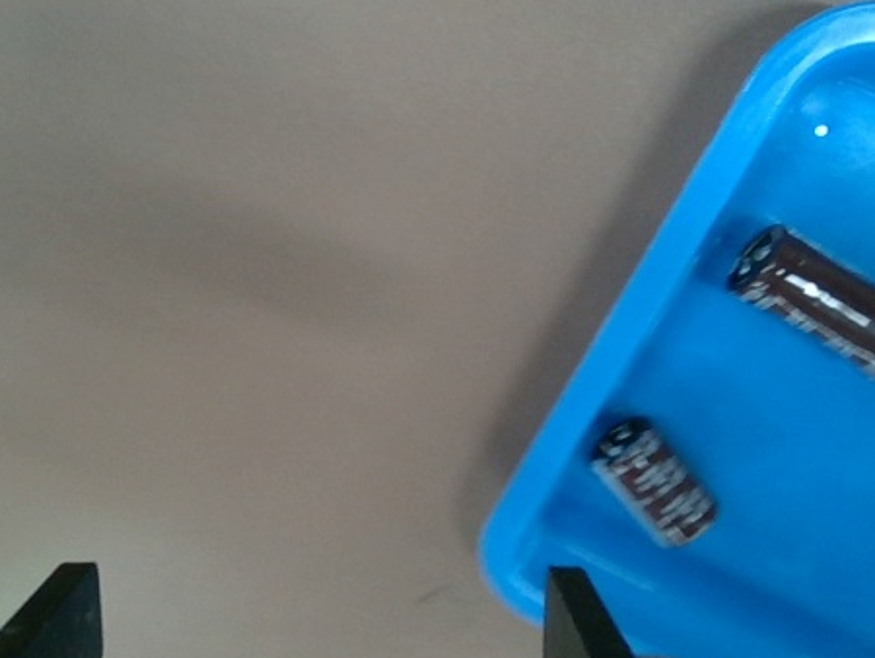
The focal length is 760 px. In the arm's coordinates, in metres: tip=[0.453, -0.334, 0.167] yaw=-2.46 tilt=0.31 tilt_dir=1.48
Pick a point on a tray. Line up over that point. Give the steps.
Tray: at (831, 509)
Going straight down, the gripper lands at: (430, 346)
Error right in the picture ~ 0.166 m
Error up in the picture ~ -0.060 m
Picture right, in the arm's axes = (cos(yaw), sin(yaw)) = (cos(-2.46), sin(-2.46)) = (-0.777, -0.630)
Picture up, in the arm's axes = (-sin(yaw), cos(yaw)) = (0.630, -0.777)
Move = error right * picture right + error up * picture up = 0.166 * (-0.777, -0.630) + (-0.060) * (0.630, -0.777) = (-0.167, -0.058) m
Target = tip + move = (0.453, -0.334) + (-0.167, -0.058) = (0.286, -0.392) m
Length of the move = sqrt((-0.167)**2 + (-0.058)**2) = 0.177 m
Lined up before moving (within 0.02 m)? 0.177 >= 0.02, so no
